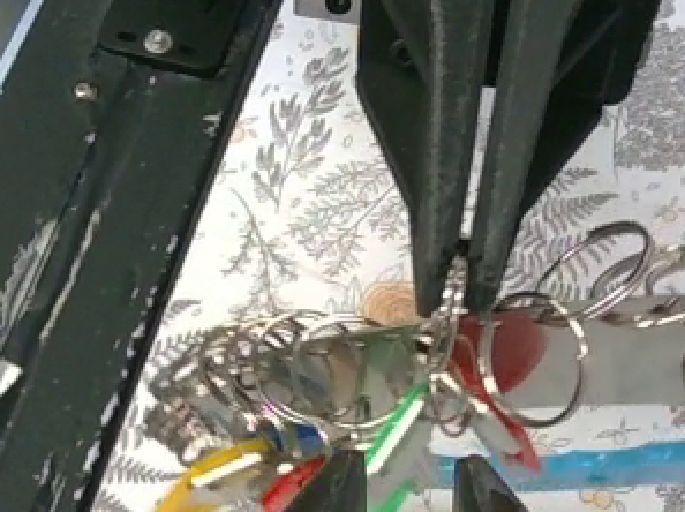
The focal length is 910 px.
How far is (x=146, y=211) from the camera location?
0.486 m

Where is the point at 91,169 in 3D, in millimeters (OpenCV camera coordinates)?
(-132, -44, 497)

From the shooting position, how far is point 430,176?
0.478ft

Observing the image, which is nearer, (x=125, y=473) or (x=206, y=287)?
(x=125, y=473)

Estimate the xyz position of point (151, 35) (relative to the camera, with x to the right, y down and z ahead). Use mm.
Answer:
(-105, -121, 529)

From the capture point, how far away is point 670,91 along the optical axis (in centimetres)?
52.3

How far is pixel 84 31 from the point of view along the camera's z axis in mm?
538

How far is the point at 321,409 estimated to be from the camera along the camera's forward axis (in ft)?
0.578

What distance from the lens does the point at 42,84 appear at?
0.521 m

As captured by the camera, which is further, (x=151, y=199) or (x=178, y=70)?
(x=178, y=70)

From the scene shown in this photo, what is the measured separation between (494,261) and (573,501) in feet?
0.993

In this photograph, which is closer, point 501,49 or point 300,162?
point 501,49

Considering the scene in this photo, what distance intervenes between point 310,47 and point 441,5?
40.1cm

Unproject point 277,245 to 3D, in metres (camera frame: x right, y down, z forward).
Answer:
(-0.033, -0.004, 0.477)

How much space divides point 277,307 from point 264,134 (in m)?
0.104

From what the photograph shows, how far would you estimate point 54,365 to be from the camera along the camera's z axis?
447 millimetres

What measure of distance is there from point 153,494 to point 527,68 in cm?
32.8

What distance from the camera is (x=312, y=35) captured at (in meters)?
0.541

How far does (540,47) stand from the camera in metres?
0.145

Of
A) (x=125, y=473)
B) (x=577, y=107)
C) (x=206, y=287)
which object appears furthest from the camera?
(x=206, y=287)

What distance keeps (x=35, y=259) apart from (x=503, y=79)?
0.373 meters

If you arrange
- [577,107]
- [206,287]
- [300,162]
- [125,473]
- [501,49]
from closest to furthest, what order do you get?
[501,49] < [577,107] < [125,473] < [206,287] < [300,162]

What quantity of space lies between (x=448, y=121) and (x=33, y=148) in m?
0.401
